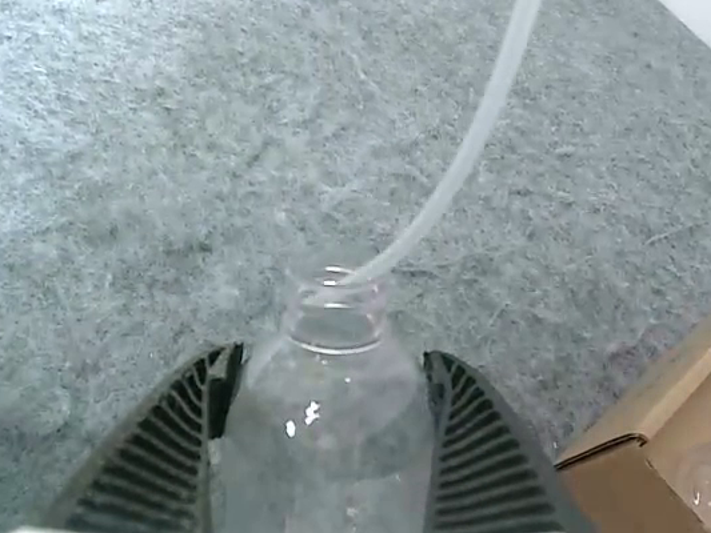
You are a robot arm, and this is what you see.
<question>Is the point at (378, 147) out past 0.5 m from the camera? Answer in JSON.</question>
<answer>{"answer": false}</answer>
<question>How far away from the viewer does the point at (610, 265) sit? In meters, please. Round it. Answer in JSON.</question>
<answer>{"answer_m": 0.27}</answer>
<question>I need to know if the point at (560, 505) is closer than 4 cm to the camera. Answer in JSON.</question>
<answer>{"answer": false}</answer>
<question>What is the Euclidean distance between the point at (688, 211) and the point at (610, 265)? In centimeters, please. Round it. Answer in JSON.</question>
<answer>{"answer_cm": 7}</answer>
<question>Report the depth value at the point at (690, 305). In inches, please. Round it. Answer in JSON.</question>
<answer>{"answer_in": 11}</answer>
